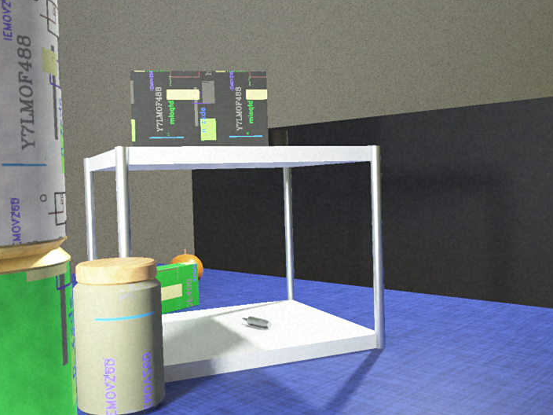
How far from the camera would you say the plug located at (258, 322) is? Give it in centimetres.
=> 73.1 cm
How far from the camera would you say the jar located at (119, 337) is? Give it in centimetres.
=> 49.5 cm
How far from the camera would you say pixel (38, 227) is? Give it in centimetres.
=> 22.1 cm
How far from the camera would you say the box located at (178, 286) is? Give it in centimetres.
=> 92.8 cm
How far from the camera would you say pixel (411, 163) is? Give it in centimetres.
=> 116.2 cm
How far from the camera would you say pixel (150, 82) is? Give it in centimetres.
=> 70.6 cm
